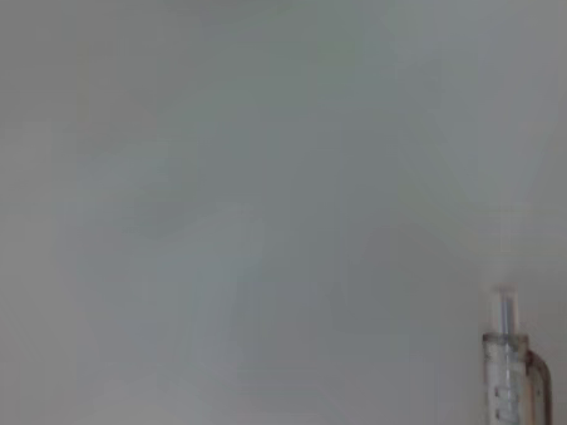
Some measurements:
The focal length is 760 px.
<question>What's the distance from my viewpoint to the surface at (221, 424) in meters?</question>
<answer>Approximately 0.189 m</answer>
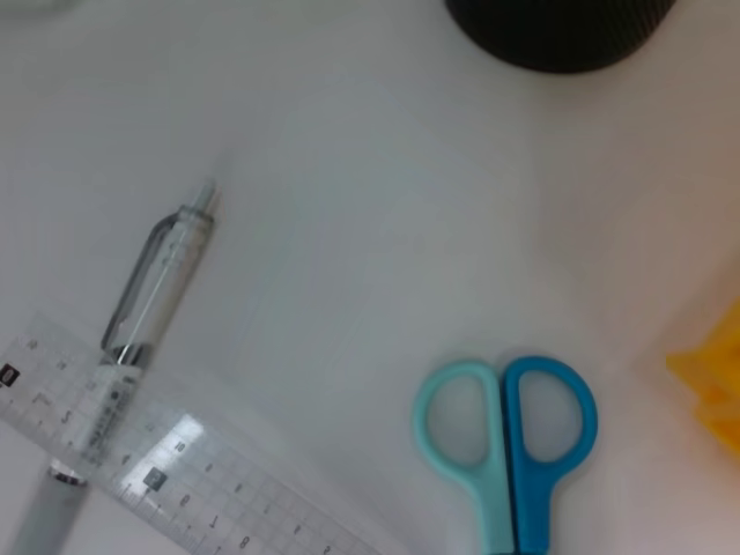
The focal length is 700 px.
<question>What's the distance from my viewpoint to the surface at (487, 56) in meters?</question>
<answer>Approximately 0.230 m</answer>
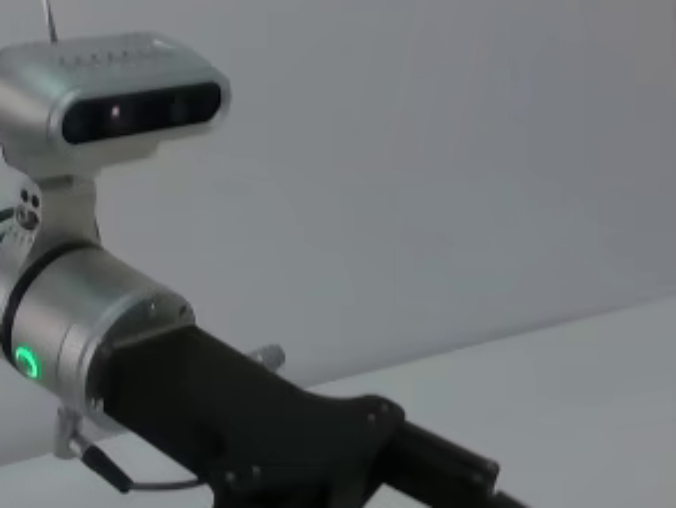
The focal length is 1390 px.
<question>What's the distance from my viewpoint to the surface at (598, 279) in meters?</question>
<answer>Approximately 0.962 m</answer>
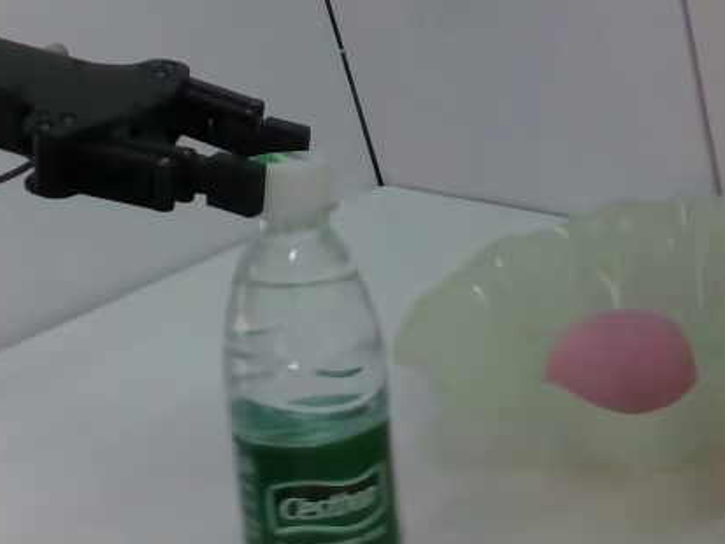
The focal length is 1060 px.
<question>What's the distance from my viewpoint to the surface at (83, 427) in meters?</question>
<answer>Approximately 0.663 m</answer>
